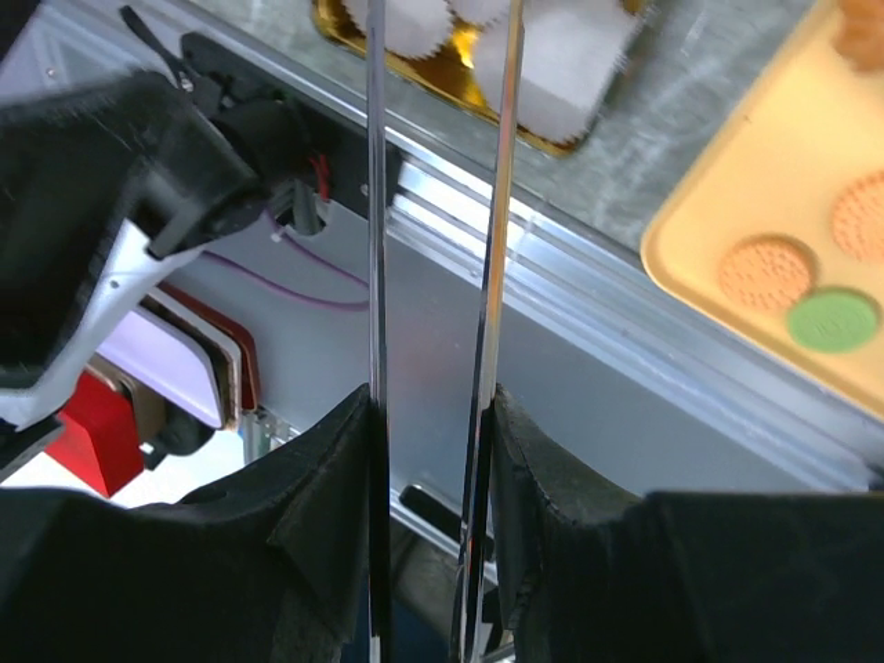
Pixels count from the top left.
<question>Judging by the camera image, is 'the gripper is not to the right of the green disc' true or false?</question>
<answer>true</answer>
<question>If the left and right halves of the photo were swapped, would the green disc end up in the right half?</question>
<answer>no</answer>
